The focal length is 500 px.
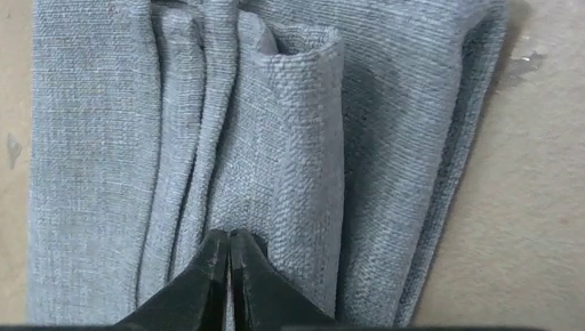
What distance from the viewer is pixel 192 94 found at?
0.148 m

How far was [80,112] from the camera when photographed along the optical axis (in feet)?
0.542

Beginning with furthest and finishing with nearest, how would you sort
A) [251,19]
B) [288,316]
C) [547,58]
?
[251,19], [547,58], [288,316]

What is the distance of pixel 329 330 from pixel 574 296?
0.295 ft

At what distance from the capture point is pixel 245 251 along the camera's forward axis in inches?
4.72

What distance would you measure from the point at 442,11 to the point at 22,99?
0.682 ft

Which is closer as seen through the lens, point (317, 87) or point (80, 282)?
point (317, 87)

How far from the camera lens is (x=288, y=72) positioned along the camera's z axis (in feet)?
0.362

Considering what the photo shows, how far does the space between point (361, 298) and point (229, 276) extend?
0.033m

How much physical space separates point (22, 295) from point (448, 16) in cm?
24.9

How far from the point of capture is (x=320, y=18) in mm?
128

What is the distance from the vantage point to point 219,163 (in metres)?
0.145

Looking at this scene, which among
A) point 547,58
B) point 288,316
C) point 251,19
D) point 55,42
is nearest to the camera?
point 288,316

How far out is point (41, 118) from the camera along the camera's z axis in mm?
170

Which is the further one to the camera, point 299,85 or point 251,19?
point 251,19

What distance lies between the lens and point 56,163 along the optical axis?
0.173 m

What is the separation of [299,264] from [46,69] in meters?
0.114

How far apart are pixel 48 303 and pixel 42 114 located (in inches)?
2.94

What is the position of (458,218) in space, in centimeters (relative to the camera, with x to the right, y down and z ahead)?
(3.7, 1.2, 11.7)

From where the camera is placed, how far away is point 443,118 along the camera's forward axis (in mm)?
110

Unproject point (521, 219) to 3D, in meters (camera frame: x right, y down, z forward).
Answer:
(0.048, 0.012, 0.109)

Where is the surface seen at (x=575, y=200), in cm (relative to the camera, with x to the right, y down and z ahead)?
(5.5, 0.7, 10.4)
